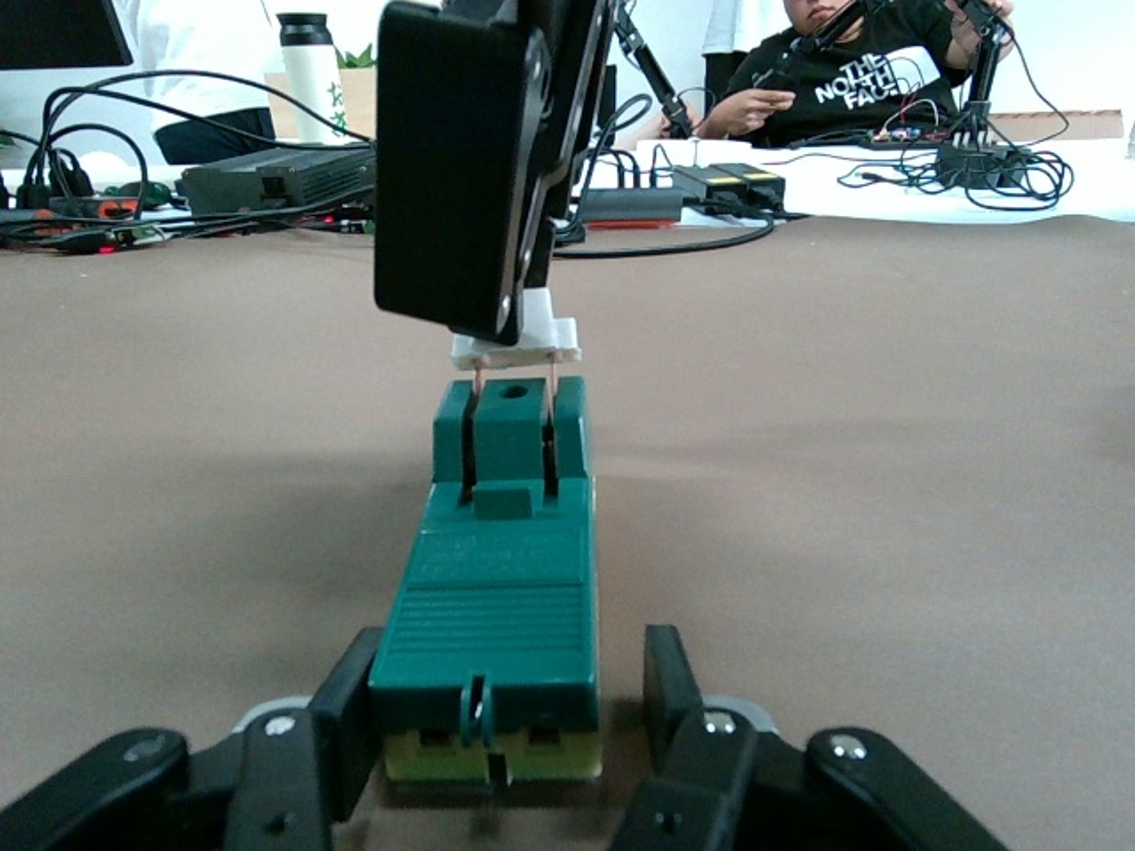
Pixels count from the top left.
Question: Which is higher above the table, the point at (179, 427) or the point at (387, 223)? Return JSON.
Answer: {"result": "point at (387, 223)"}

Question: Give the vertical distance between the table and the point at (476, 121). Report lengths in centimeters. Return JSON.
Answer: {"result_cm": 12.0}

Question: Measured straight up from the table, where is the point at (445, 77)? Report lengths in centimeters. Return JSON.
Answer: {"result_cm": 12.8}

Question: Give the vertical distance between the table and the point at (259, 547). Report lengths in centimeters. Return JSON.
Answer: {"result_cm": 0.0}

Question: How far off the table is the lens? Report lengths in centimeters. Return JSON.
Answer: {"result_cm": 13.0}

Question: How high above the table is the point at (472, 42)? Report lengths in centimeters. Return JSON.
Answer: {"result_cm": 13.4}

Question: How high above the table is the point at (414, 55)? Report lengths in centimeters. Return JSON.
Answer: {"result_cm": 13.2}

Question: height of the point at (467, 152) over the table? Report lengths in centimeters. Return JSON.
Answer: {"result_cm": 11.4}

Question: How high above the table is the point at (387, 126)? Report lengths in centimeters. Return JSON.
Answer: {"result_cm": 12.0}

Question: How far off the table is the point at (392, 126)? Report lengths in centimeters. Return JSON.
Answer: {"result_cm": 12.0}

